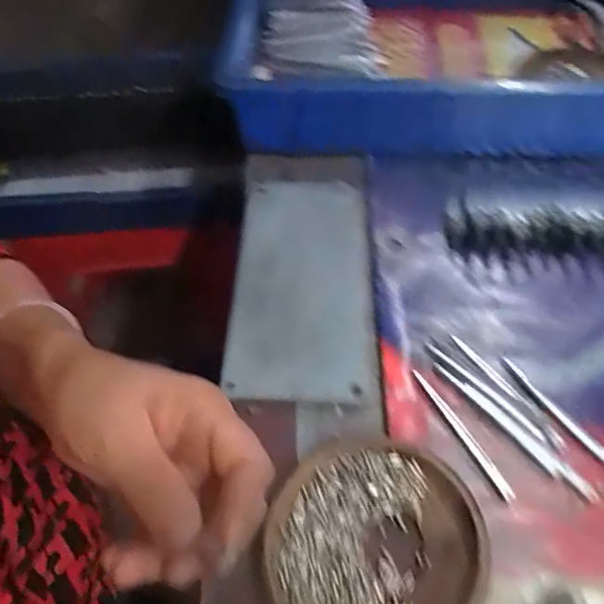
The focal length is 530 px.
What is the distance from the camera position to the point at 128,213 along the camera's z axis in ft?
2.11

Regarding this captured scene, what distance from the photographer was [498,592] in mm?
274

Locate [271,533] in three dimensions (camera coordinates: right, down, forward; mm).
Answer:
(-16, 123, 281)

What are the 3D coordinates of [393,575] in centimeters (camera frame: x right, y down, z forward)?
(4.7, 14.2, 27.5)

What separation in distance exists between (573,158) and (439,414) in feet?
0.88

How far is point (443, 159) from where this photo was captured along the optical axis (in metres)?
0.47

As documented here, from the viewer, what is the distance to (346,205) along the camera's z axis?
42.8 cm

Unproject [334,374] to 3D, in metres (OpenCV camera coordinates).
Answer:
(0.021, 0.047, 0.343)

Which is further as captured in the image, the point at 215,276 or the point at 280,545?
the point at 215,276

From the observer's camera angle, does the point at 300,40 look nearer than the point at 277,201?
No

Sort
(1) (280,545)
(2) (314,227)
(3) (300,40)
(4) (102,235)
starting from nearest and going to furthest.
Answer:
(1) (280,545)
(2) (314,227)
(3) (300,40)
(4) (102,235)

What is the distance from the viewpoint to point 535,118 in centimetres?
42.1

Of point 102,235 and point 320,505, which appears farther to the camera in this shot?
point 102,235

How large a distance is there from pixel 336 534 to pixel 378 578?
0.03 meters

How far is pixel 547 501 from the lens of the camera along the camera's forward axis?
30.0 cm

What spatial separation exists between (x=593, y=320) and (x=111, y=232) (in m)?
0.54

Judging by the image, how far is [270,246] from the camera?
1.324 ft

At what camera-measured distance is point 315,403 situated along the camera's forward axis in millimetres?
335

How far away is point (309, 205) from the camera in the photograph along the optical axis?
0.43m

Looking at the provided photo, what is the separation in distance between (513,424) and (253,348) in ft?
0.56

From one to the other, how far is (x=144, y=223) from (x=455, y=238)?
39.4cm

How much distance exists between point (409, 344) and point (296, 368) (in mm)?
80

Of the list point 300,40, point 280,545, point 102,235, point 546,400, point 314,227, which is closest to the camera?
point 280,545
